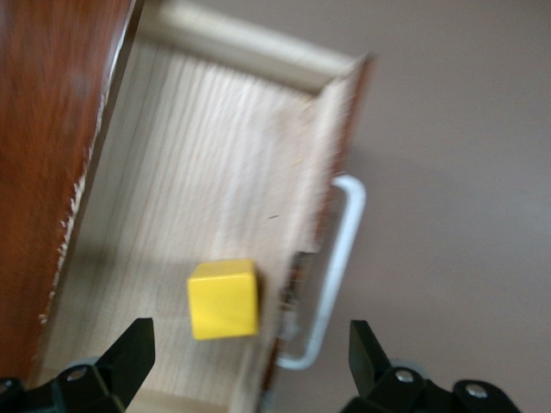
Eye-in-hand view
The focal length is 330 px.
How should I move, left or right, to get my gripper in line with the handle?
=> right
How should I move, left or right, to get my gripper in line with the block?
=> left
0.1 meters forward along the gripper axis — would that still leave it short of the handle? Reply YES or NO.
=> YES
